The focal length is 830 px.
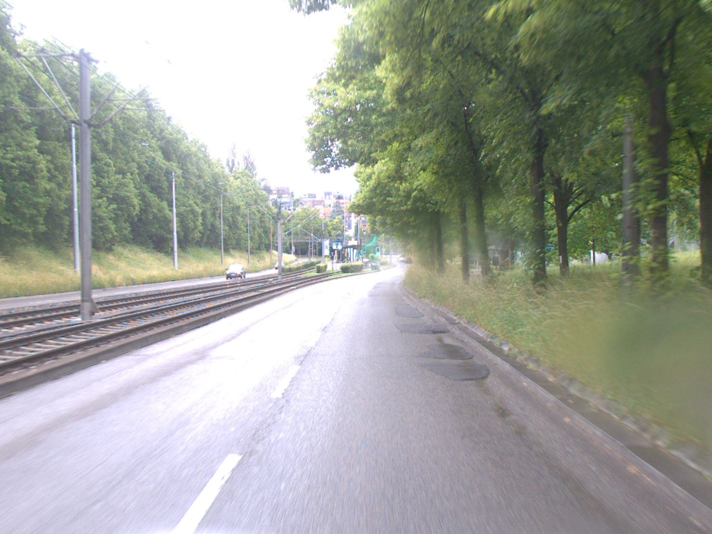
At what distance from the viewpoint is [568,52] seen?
32.0ft

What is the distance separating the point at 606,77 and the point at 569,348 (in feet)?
10.6

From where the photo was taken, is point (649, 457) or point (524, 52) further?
point (524, 52)

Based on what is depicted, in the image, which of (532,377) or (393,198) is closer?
(532,377)

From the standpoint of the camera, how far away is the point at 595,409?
8243mm

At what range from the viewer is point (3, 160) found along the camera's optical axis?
50107mm

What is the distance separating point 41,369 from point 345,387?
13.4 ft

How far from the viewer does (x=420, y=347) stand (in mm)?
15427

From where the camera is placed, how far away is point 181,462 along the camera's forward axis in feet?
21.3

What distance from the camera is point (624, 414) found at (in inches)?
305

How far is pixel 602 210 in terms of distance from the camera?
45.0m

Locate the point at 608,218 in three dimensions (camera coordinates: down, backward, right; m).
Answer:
(-2.51, -44.74, 13.76)

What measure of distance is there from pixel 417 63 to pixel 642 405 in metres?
7.84

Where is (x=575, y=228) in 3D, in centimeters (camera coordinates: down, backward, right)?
(-231, -5096, 1362)

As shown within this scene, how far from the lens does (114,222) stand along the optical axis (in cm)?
6768

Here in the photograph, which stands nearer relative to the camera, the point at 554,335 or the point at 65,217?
the point at 554,335

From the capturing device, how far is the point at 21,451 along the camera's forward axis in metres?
6.98

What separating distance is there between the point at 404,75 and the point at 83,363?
6.66 m

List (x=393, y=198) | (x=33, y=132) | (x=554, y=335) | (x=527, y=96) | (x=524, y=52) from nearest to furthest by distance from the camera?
(x=524, y=52), (x=554, y=335), (x=527, y=96), (x=393, y=198), (x=33, y=132)

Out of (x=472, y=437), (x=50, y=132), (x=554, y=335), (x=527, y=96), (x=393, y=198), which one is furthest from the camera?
(x=50, y=132)

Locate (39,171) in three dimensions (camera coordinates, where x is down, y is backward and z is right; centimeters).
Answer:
(-564, -5188, -1952)

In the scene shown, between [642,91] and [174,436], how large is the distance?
6769 mm

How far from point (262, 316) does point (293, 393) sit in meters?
15.0
